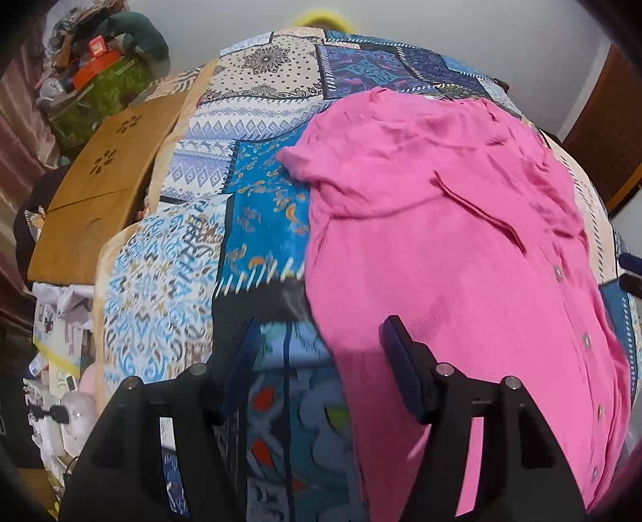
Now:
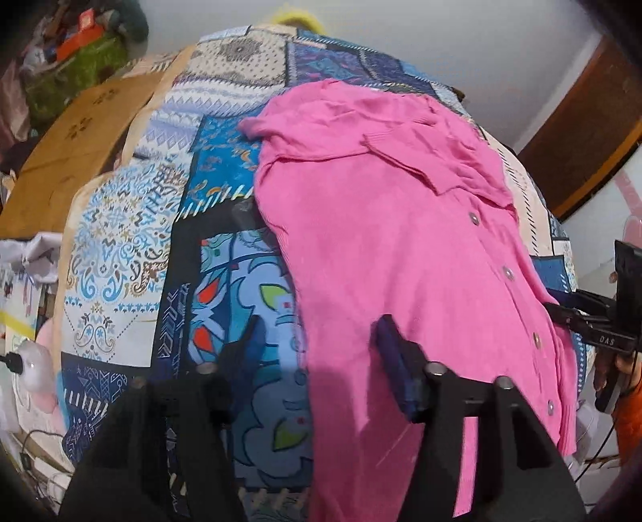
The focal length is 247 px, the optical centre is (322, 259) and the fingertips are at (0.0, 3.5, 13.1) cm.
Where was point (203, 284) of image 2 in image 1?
[256, 387]
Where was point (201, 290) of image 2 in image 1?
[255, 395]
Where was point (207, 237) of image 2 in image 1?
[255, 321]
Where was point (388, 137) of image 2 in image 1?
[464, 172]
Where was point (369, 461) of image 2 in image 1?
out of view
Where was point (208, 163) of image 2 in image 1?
[245, 216]
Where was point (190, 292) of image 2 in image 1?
[242, 393]
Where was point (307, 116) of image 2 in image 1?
[361, 148]
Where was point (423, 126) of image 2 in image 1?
[496, 148]
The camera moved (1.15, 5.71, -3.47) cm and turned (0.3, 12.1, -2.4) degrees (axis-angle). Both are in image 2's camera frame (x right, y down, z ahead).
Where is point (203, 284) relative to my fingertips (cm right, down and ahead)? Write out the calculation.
Match in image 1: (256, 387)
Lens distortion: too large to triangulate
Estimated depth: about 15.0 cm
Right of the camera: about -7.9 cm
Down from the camera: about 1.7 cm
From the fingertips = (right, down, depth) - fingertips = (-7.9, 1.7, 15.0) - (0.0, 3.5, 13.1) = (-7.9, -1.8, 1.9) cm
Between the fingers? no
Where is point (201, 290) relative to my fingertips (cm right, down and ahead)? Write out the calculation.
Match in image 1: (255, 395)
Lens distortion: too large to triangulate
Estimated depth: about 14.7 cm
Right of the camera: about -7.9 cm
Down from the camera: about 2.1 cm
From the fingertips = (right, down, depth) - fingertips = (-7.9, 2.1, 14.7) - (0.0, 3.5, 13.1) = (-7.9, -1.4, 1.6) cm
Between the fingers? no
